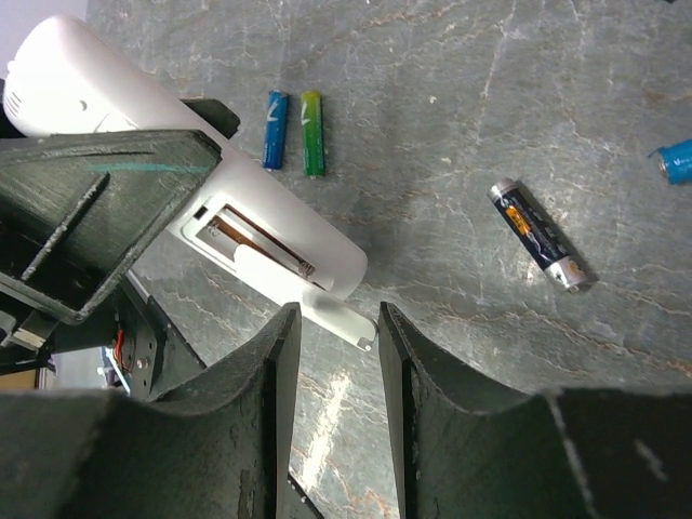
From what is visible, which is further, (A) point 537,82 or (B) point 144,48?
(B) point 144,48

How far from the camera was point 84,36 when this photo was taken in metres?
0.127

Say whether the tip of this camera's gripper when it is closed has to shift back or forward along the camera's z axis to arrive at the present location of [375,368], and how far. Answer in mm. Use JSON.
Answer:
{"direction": "forward", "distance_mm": 49}

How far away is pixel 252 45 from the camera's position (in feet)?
0.847

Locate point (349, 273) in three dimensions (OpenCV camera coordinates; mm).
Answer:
(2, 5, 179)

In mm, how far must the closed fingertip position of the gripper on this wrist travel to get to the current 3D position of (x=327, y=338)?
76

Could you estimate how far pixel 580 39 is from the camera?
13.3cm

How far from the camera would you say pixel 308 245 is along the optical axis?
6.59 inches

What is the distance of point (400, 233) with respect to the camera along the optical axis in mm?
185

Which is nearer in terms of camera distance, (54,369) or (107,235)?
(107,235)

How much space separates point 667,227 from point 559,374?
5.6 cm

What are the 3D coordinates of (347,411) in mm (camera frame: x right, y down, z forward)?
(2, 76, 213)

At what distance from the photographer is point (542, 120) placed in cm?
14.2

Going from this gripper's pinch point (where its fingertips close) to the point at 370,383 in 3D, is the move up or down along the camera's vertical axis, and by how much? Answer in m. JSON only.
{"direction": "down", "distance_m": 0.040}

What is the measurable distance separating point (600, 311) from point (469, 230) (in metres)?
0.052

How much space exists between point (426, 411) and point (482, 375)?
0.058 feet

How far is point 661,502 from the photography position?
0.097ft

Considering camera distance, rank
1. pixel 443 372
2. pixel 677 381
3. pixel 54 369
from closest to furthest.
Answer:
1. pixel 443 372
2. pixel 677 381
3. pixel 54 369

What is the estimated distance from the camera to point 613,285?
12.9cm

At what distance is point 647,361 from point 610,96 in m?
0.080

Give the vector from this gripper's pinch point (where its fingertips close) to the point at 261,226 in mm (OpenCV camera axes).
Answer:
(-29, -31, 11)

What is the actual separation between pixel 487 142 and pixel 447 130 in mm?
18

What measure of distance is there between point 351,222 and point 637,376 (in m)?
0.128

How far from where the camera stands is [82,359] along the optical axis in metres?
0.550

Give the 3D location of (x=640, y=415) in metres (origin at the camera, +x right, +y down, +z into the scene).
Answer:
(0.024, 0.012, 0.033)

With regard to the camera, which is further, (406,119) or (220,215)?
(406,119)

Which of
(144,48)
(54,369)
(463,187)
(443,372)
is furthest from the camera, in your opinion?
(54,369)
